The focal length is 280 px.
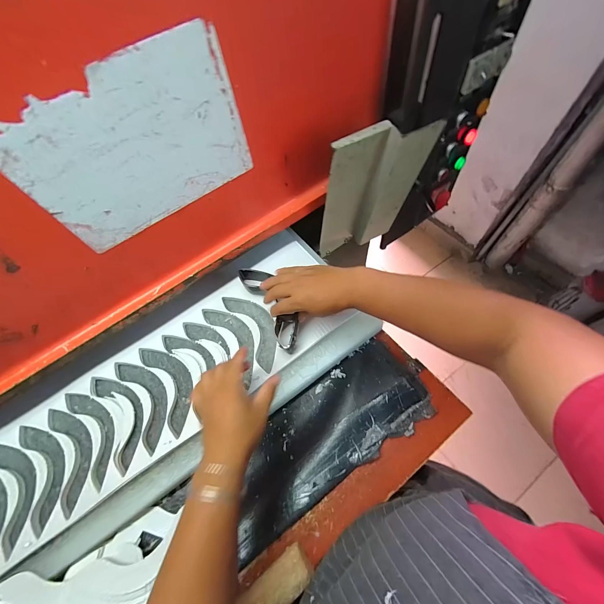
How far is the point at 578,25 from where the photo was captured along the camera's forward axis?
31.89 inches

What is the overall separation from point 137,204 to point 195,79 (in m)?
0.16

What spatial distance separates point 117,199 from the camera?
34.5cm

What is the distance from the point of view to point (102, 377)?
0.48 m

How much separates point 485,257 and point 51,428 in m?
1.99

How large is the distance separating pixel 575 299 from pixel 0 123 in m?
1.90

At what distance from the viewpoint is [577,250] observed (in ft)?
4.54

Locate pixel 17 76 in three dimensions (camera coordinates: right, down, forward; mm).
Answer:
(-235, -186, 232)

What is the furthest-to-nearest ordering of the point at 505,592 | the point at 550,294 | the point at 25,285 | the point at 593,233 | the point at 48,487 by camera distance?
the point at 550,294, the point at 593,233, the point at 48,487, the point at 25,285, the point at 505,592

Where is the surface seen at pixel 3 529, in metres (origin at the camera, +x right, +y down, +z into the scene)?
(-0.411, 0.314, 0.387)

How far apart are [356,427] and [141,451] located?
320 mm

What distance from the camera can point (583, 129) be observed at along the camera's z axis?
1020 millimetres

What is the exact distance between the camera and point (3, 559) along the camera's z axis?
1.212ft

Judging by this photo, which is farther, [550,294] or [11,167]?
[550,294]

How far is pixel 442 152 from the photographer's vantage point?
594 millimetres

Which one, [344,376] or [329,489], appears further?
[344,376]

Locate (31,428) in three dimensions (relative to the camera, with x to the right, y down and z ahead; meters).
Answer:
(-0.440, 0.206, 0.457)

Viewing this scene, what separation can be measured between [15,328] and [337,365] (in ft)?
1.53

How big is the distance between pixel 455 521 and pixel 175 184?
1.505ft

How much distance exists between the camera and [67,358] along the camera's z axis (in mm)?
435

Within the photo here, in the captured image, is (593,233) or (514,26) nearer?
(514,26)

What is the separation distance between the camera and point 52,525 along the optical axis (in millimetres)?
382

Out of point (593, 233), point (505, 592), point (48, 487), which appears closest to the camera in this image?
point (505, 592)
